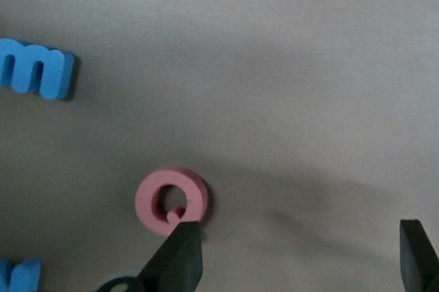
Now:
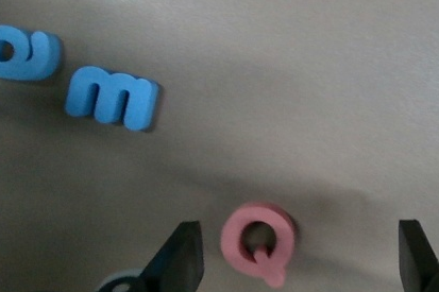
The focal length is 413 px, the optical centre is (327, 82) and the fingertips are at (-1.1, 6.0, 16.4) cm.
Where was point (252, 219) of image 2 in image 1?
[164, 182]
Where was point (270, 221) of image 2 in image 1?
[181, 184]
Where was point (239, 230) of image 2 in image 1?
[153, 192]
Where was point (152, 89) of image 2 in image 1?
[66, 61]
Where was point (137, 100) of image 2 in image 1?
[51, 71]
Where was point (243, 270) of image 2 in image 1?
[156, 229]
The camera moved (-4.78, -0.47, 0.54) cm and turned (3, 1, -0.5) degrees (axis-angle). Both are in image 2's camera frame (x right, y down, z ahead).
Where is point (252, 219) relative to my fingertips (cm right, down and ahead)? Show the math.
Match in image 1: (164, 182)
Lens distortion: small
Corrected for the turn = (164, 182) rotated by (-3, -1, 0.5) degrees = (152, 205)
Shift in x = 152 - 252 = -100 px
Pixels from centre = 152 - 327 = -175 px
Depth = (focal length × move right - pixels from centre × move ahead) / shift = (413 × (-4.78) - (-175) × 0.54) / (-100) = (-1974.14 - (-94.5)) / (-100) = -1879.64 / (-100) = 18.8 cm
Right of the camera = (x - centre x) × depth / focal length = (252 - 327) × 18.8 / 413 = -3.4 cm
Down from the camera = (y - centre y) × depth / focal length = (219 - 82) × 18.8 / 413 = 6.2 cm
Offset = (right, down, depth) - fingertips = (-3.4, 6.2, 18.8) - (-1.1, 6.0, 16.4) = (-2.3, 0.2, 2.4) cm
Between the fingers? no
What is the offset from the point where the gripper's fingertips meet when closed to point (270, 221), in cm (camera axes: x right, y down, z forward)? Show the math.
Match in image 1: (181, 184)
Lens distortion: small
Corrected for the turn = (181, 184) rotated by (-3, -1, 0.5) degrees = (170, 207)
Shift in x = 170 - 270 = -100 px
Pixels from centre = 170 - 327 = -157 px
Depth = (focal length × move right - pixels from centre × move ahead) / shift = (413 × (-4.78) - (-157) × 0.54) / (-100) = (-1974.14 - (-84.78)) / (-100) = -1889.36 / (-100) = 18.9 cm
Right of the camera = (x - centre x) × depth / focal length = (270 - 327) × 18.9 / 413 = -2.6 cm
Down from the camera = (y - centre y) × depth / focal length = (221 - 82) × 18.9 / 413 = 6.4 cm
Offset = (right, down, depth) - fingertips = (-2.6, 6.4, 18.9) - (-1.1, 6.0, 16.4) = (-1.5, 0.4, 2.5) cm
Between the fingers? no
